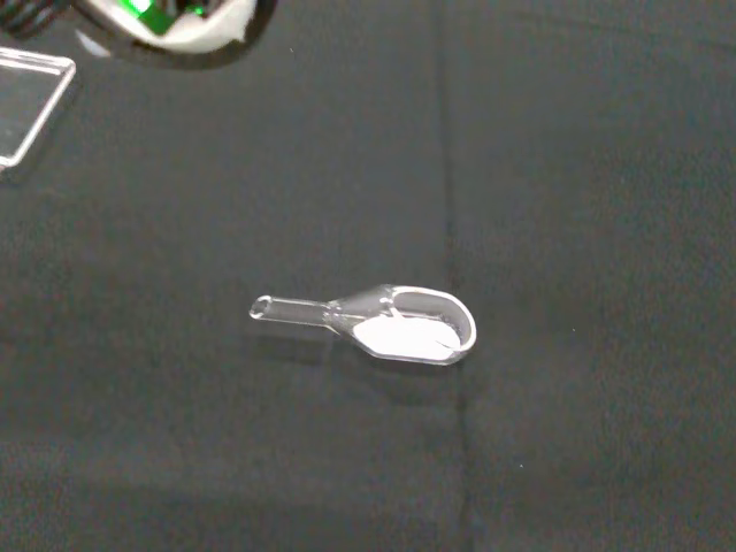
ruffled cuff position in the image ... not in view
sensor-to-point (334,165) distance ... 41.0 centimetres
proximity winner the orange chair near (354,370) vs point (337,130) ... not in this picture
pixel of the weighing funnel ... (381,329)
